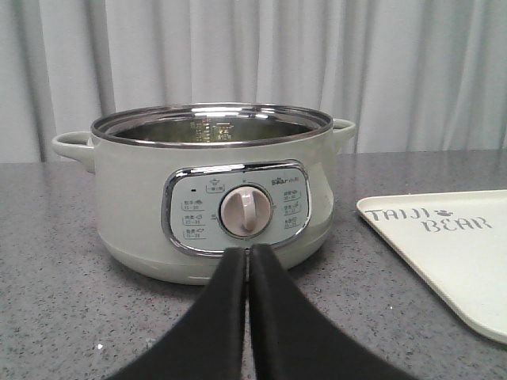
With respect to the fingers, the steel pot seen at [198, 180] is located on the left.
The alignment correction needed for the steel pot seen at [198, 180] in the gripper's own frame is 3.1 cm left and 3.9 cm down.
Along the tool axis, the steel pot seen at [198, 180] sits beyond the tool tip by 16.7 cm.
